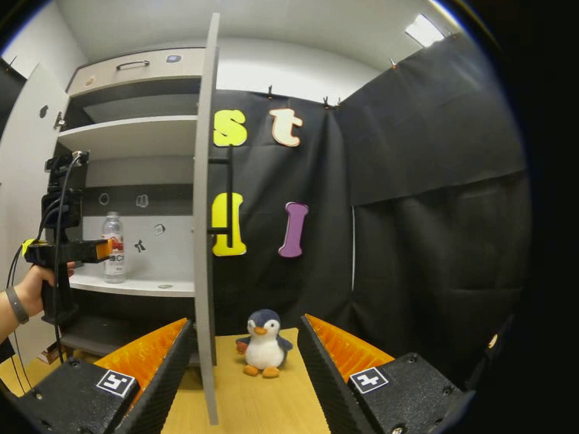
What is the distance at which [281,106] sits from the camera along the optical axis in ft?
3.757

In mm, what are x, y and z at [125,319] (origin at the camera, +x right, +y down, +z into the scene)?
(-526, 380, 543)

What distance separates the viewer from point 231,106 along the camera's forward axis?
3.412ft

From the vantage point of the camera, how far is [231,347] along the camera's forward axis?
2.110ft

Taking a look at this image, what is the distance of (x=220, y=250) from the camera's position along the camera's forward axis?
37.61 inches

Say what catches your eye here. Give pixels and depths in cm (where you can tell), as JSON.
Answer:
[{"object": "penguin toy", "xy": [265, 344], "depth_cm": 52.6}, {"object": "table", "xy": [254, 414]}]

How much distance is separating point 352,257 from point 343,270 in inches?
3.64

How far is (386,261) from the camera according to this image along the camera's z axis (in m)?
1.001

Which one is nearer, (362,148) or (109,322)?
(109,322)

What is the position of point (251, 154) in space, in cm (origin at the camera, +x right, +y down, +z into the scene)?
(-16.5, -33.9, 105.0)

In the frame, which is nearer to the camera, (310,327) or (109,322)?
(310,327)

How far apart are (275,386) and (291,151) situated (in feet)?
3.621

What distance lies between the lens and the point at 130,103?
50.5 cm

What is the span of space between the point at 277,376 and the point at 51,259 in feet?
1.987

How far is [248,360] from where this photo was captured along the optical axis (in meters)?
0.508

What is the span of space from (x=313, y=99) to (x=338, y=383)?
1.500 metres

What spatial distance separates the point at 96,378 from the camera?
0.039 m
